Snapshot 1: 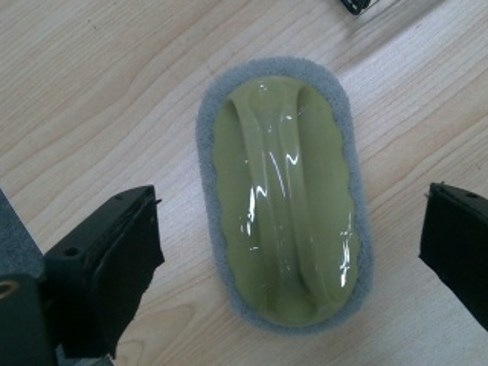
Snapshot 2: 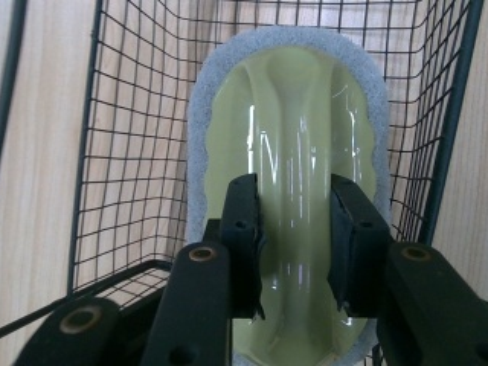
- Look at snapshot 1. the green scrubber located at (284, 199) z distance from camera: 5.3 inches
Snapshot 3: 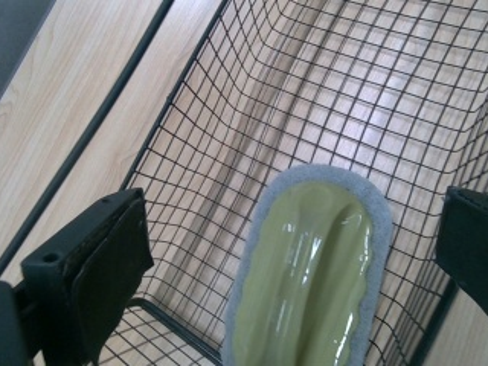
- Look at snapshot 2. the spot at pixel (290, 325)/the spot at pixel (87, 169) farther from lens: the spot at pixel (87, 169)
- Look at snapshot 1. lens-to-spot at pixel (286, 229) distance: 5.3 inches
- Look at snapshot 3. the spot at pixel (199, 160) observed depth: 9.6 inches
